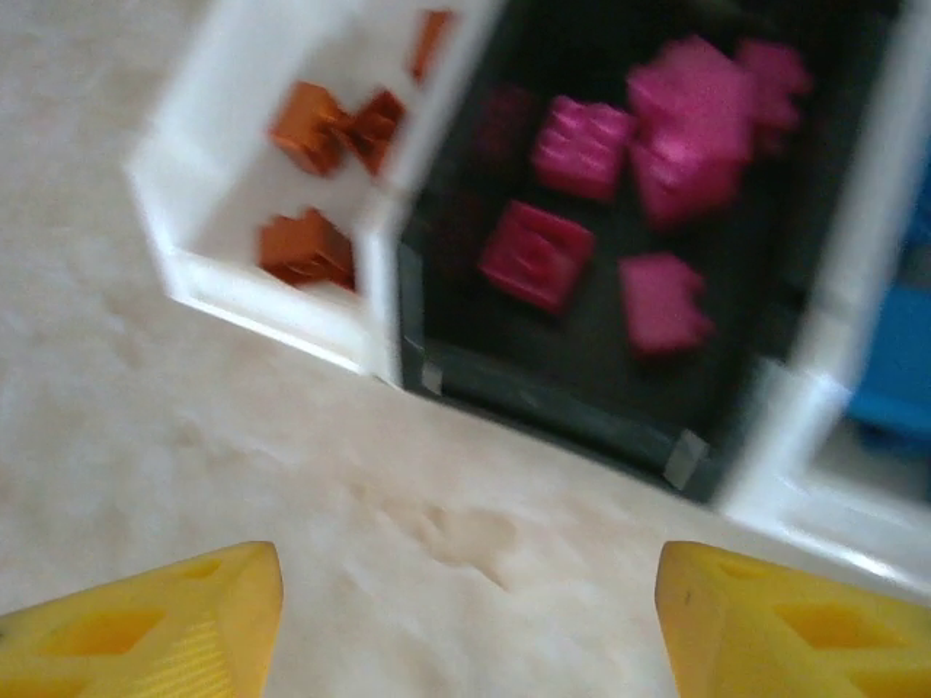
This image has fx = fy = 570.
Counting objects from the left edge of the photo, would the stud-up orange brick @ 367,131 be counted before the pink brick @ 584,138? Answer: Yes
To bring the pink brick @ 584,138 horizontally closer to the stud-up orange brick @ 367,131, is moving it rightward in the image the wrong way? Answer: Yes
